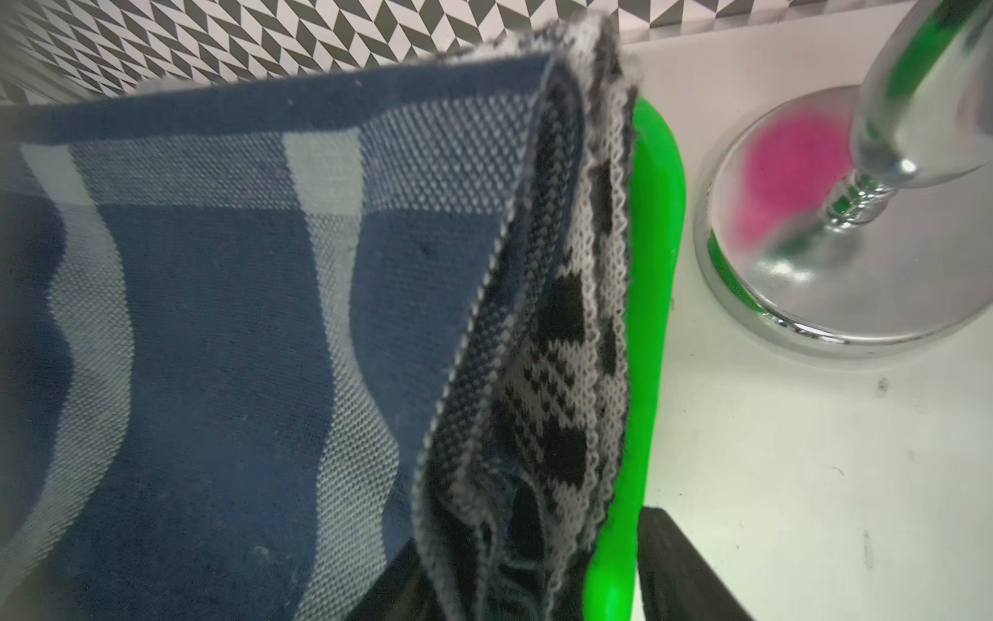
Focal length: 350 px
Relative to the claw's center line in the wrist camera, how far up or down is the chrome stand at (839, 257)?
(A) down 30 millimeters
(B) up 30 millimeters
(B)
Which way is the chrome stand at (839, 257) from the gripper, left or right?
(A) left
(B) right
(B)
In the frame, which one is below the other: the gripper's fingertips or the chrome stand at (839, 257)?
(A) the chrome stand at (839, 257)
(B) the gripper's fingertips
(B)
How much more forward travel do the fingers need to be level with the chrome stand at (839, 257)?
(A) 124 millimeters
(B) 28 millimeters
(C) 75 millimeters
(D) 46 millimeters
(A)
